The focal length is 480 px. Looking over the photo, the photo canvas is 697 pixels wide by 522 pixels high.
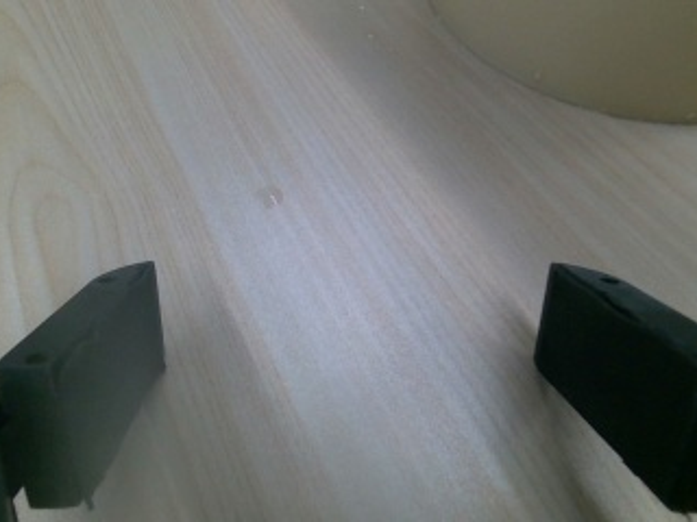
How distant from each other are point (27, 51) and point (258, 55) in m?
0.076

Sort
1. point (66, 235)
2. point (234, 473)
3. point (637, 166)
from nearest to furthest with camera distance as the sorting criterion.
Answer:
point (234, 473) → point (66, 235) → point (637, 166)

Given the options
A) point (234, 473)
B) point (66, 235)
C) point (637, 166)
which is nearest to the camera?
point (234, 473)

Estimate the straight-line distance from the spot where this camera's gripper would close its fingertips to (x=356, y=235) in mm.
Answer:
14

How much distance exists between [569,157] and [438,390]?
77mm

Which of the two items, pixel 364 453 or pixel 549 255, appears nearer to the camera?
pixel 364 453

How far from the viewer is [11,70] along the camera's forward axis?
0.457ft

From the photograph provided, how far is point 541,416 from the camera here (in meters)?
0.101

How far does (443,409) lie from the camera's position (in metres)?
0.100

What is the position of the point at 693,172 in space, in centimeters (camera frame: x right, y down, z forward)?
(9.2, -2.4, 13.5)

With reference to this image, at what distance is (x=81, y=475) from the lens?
0.059 m

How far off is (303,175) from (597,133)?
0.085m

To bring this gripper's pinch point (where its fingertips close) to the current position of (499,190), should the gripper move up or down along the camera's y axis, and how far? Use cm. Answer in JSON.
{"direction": "up", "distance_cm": 2.5}

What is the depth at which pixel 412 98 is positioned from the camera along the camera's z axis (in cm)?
14.3

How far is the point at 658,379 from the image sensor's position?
6.6cm

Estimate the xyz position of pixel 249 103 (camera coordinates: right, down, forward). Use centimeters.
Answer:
(-2.9, -4.7, 13.8)

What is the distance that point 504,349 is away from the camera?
4.21 inches

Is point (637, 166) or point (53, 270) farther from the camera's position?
point (637, 166)

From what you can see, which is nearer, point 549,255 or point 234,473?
point 234,473

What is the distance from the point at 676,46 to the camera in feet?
0.405

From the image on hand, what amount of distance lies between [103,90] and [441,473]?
139 millimetres

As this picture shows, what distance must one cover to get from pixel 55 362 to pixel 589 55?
0.470ft

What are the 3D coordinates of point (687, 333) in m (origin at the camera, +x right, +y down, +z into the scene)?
(0.044, 0.010, 0.066)

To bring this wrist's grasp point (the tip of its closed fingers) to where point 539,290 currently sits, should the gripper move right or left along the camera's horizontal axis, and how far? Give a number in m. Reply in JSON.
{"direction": "right", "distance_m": 0.046}

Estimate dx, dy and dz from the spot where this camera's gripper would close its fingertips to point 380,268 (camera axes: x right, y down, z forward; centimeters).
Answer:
(0.9, -0.4, 0.2)

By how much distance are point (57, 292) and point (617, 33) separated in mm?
152

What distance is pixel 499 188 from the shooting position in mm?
129
